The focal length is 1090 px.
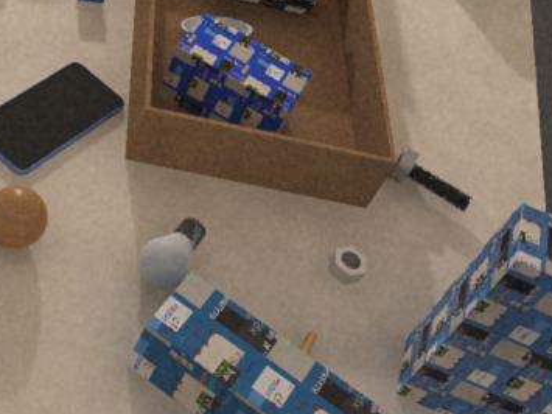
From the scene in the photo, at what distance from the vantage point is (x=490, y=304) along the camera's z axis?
0.903 meters

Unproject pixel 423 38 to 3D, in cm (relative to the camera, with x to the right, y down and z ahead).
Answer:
(18.3, -21.0, 137.0)

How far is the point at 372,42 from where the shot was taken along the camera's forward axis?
1209 mm

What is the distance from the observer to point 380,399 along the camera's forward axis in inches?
39.75

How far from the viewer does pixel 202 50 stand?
43.16 inches

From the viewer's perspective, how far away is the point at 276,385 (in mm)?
897

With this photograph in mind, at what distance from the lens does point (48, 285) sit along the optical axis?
0.955 metres

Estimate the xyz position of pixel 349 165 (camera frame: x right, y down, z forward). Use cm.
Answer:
(7.3, -4.1, 109.8)

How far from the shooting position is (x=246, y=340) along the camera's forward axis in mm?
913

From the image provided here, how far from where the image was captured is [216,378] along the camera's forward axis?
0.883 meters

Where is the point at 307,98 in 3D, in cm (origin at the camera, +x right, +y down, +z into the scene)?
(3.4, -12.1, 122.0)

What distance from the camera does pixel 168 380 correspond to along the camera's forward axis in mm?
918
